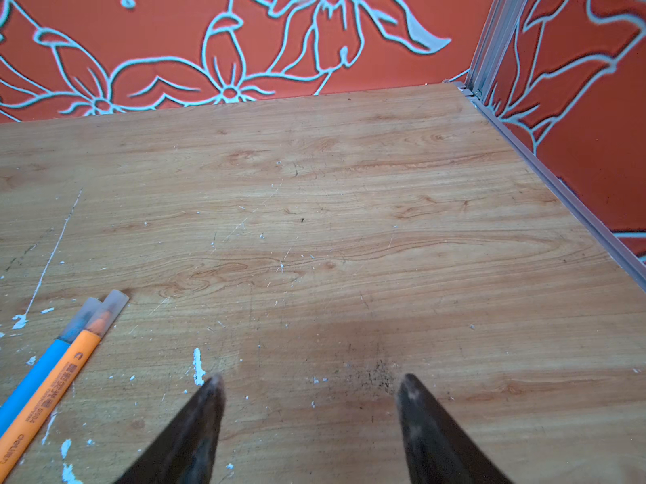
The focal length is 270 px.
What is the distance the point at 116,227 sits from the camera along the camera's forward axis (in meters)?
0.29

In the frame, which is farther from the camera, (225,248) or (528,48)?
(528,48)

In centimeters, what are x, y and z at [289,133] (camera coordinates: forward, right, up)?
(40.0, -5.1, 15.2)

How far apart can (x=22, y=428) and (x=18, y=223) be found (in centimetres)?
24.0

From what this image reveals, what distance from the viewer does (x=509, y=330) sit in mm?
225

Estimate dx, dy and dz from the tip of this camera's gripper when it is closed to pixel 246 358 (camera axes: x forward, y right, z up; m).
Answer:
(0.116, -0.055, -0.037)

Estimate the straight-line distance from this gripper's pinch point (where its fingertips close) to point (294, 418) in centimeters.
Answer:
11.5

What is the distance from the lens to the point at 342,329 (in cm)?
22.5

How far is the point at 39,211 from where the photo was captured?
12.25 inches

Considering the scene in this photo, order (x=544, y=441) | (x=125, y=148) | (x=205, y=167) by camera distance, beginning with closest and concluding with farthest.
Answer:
(x=544, y=441), (x=205, y=167), (x=125, y=148)

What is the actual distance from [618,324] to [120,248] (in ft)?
1.49

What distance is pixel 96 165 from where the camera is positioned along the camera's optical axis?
362 mm

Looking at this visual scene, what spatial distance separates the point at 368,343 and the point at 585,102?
0.41 metres

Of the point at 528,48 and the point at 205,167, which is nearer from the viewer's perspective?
the point at 205,167

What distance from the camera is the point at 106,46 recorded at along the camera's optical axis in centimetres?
41.1

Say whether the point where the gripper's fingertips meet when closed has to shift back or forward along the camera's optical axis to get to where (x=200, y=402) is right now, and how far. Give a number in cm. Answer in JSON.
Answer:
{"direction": "back", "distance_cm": 1.8}

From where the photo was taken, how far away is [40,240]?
285 mm

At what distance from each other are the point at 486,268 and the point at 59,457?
1.164 ft

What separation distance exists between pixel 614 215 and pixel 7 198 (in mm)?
749

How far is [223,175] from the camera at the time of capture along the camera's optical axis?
0.34 metres

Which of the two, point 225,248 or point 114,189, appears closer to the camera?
point 225,248

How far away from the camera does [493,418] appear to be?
0.19 m

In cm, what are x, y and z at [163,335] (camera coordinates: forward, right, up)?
(22.3, -13.4, -7.3)

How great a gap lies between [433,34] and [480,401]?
51.5cm

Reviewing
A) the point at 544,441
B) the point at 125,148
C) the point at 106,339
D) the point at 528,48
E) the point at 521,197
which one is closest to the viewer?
the point at 544,441

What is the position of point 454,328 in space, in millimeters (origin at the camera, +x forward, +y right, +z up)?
(226, 105, -65)

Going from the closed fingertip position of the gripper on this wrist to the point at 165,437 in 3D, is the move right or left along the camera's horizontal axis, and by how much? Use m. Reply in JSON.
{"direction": "left", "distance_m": 0.033}
